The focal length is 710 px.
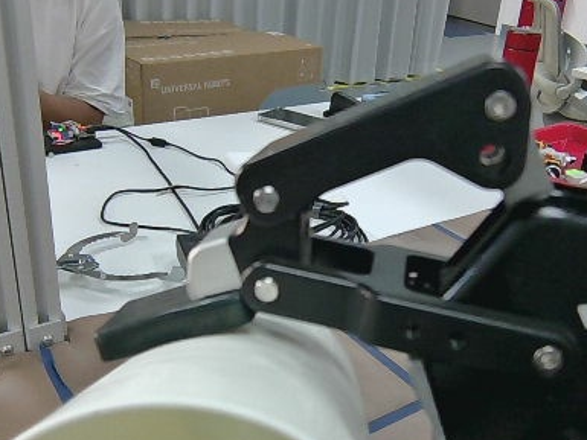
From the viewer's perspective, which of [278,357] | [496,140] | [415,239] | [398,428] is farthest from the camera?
[415,239]

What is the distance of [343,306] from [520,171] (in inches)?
1.72

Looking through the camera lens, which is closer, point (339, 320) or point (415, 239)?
point (339, 320)

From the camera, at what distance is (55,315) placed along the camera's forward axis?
57.7cm

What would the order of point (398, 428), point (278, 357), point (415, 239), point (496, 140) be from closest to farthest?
point (496, 140) < point (278, 357) < point (398, 428) < point (415, 239)

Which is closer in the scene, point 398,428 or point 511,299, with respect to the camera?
point 511,299

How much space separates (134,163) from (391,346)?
1081mm

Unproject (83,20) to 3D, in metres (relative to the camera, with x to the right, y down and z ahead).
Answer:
(-0.450, -0.428, 1.554)

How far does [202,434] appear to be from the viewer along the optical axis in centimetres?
19.7

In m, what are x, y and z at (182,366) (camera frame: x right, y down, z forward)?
(-0.022, 0.029, 0.141)

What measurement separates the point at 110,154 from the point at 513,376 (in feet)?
3.700

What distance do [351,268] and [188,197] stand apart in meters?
0.928

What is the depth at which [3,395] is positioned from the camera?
0.533 metres

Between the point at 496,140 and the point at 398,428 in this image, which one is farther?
the point at 398,428

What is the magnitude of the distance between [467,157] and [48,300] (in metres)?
0.495

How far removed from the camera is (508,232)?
139mm

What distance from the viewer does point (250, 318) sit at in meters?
0.155

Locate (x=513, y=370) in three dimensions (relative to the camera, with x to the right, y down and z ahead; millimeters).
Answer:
(43, 30, 136)

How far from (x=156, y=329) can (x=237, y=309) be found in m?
0.019

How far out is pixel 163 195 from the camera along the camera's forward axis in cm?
107.2

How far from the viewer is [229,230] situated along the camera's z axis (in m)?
0.158

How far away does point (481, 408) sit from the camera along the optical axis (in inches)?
5.77

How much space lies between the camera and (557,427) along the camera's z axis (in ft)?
0.473
